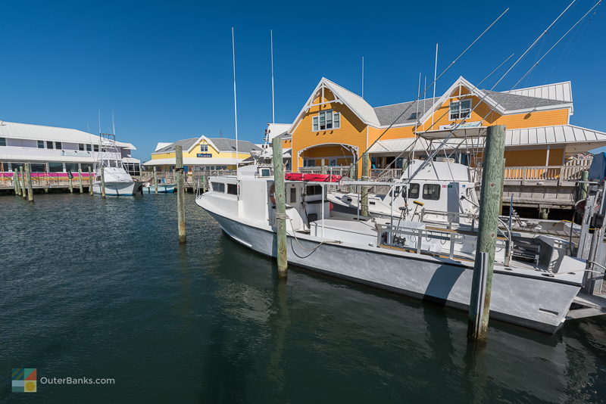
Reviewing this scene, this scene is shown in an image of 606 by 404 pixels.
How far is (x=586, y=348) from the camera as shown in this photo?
232 inches

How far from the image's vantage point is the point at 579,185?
47.0 ft

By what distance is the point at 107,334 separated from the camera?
20.6 feet

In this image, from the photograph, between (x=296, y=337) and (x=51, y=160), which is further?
(x=51, y=160)

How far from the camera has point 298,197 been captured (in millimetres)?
11148

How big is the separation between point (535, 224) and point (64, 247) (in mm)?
18707

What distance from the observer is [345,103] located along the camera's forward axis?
80.2 feet

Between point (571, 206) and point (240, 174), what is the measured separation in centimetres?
1807

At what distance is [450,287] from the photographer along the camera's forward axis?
7172mm

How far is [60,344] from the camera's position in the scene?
5.91 meters

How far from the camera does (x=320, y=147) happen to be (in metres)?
28.8

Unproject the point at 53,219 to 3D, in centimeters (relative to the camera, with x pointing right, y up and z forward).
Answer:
(-1712, -117, 1936)

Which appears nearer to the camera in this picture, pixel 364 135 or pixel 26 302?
pixel 26 302

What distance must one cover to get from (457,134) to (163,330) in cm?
1234

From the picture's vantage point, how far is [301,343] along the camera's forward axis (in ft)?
20.2

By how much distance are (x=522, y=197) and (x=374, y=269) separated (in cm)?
1440

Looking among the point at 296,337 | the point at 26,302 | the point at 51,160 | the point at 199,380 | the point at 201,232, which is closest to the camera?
the point at 199,380

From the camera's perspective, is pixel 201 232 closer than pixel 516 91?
Yes

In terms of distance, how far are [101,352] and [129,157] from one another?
56.3 meters

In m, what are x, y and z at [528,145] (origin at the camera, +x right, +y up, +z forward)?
(14.25, 3.57, 17.84)

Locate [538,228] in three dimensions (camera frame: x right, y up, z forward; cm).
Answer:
(738, -82, 883)

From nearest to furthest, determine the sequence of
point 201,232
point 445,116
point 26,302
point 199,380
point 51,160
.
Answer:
point 199,380, point 26,302, point 201,232, point 445,116, point 51,160

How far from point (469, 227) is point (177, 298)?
9.53 metres
